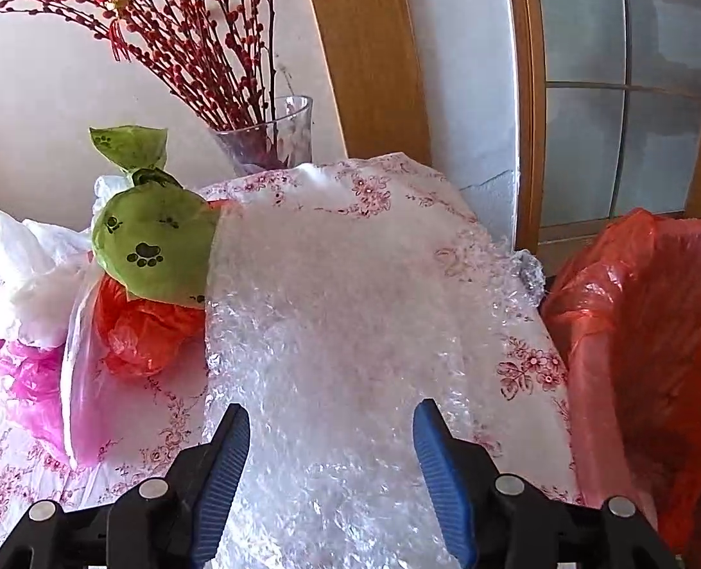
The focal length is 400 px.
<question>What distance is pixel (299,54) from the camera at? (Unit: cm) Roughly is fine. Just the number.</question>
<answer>62</answer>
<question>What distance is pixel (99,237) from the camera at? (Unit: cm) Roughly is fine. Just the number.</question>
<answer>16</answer>
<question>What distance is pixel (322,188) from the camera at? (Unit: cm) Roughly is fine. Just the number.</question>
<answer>30</answer>
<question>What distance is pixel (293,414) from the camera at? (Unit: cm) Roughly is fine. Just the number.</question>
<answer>17</answer>
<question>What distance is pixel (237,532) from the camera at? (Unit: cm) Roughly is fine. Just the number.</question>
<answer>13</answer>
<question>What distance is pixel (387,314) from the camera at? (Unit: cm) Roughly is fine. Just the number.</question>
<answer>21</answer>
